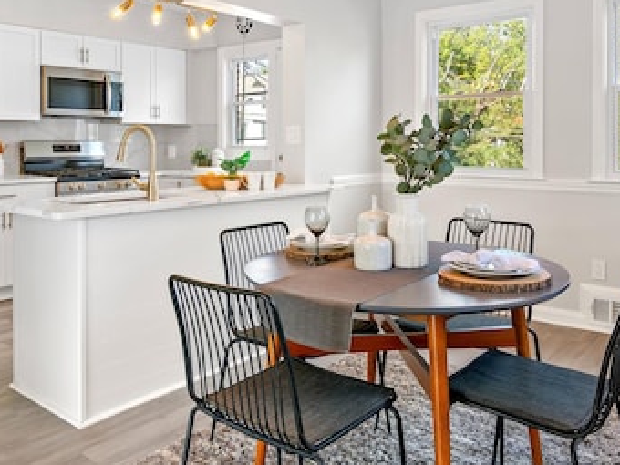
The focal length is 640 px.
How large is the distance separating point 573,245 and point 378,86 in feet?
6.30

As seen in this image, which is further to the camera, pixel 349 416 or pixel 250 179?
pixel 250 179

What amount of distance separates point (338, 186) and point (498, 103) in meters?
1.34

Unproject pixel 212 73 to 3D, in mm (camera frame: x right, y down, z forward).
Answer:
(-1034, -1678, 6715)

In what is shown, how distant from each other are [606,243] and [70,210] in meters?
3.40

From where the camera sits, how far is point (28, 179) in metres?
5.18

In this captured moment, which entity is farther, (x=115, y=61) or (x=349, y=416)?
(x=115, y=61)

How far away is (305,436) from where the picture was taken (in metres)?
1.74

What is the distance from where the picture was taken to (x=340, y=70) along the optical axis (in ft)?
15.5

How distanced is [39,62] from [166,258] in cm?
313

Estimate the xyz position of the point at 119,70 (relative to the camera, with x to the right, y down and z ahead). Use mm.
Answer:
(-1841, -1568, 6105)

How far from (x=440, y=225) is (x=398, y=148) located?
286 centimetres

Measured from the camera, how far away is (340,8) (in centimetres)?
469

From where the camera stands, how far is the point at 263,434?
1.81 metres

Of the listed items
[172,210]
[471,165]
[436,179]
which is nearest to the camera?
[436,179]

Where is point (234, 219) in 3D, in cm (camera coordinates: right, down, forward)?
(-44, -8, 369)

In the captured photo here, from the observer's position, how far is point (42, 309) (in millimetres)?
3049

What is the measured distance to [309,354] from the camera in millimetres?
2474

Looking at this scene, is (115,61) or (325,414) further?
(115,61)

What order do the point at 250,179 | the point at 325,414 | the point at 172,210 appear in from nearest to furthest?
the point at 325,414, the point at 172,210, the point at 250,179

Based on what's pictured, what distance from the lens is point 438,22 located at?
16.2 feet

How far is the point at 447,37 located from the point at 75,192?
3.30 metres

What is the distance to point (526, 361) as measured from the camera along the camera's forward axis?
2.29m
